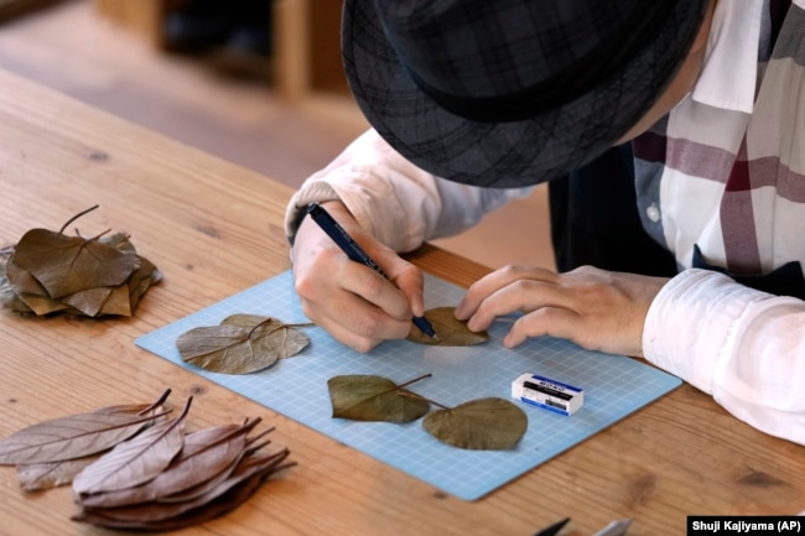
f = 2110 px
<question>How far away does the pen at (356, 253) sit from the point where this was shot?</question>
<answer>Its depth is about 1414 mm.</answer>
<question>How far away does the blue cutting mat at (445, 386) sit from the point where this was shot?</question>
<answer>Its depth is about 1325 mm.</answer>
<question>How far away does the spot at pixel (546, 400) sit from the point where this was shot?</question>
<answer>Its depth is about 1308 mm.</answer>
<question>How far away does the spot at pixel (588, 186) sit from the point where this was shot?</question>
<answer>Its depth is about 1645 mm.</answer>
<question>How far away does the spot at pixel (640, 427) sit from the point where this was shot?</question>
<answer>Its depth is about 1296 mm.</answer>
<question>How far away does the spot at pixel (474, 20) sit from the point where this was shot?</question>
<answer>Its depth is about 1197 mm.</answer>
